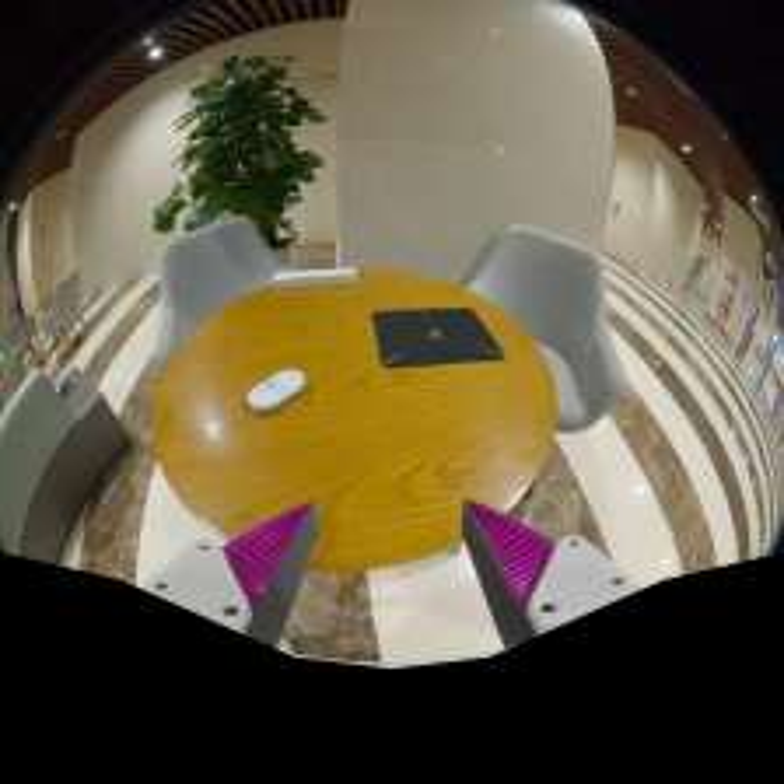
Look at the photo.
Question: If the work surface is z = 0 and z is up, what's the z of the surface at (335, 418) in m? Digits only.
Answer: 0.000

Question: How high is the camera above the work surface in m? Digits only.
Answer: 0.348

